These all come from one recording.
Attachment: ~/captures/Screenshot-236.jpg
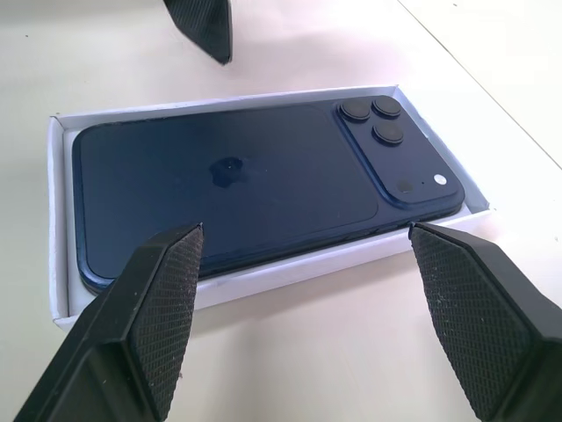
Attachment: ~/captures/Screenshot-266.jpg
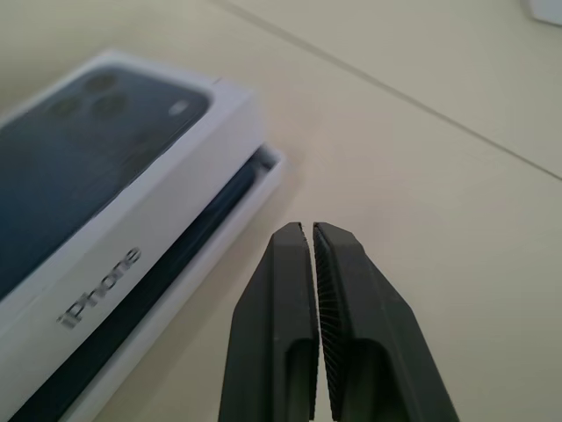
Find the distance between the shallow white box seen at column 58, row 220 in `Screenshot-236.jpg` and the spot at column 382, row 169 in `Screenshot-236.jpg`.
5.3 inches.
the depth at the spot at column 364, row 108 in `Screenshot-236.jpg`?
7.2 inches.
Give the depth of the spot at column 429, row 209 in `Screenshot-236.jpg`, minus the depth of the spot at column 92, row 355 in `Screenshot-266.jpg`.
1.9 inches.
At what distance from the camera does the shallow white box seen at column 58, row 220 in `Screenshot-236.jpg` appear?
4.8 inches.
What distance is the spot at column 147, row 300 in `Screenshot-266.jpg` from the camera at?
4.7 inches.
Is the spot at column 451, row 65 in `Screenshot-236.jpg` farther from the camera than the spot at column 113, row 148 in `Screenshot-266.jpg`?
Yes.
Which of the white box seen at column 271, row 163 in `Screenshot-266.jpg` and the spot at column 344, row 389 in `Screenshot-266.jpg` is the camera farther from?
The white box seen at column 271, row 163 in `Screenshot-266.jpg`.
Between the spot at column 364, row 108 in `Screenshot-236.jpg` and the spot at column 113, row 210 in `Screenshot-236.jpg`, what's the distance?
5.3 inches.
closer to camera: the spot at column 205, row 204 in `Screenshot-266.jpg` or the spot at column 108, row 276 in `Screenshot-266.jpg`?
The spot at column 108, row 276 in `Screenshot-266.jpg`.
